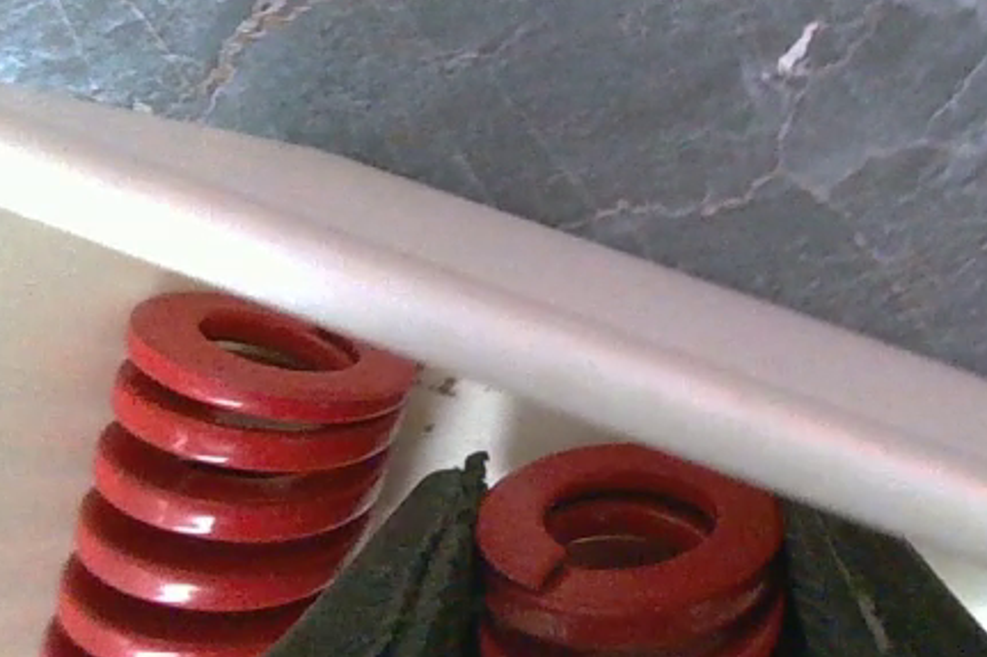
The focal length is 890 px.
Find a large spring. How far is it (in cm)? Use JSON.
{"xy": [633, 626], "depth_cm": 6.9}
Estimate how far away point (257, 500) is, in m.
0.086
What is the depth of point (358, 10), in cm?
10.9
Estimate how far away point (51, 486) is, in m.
0.116
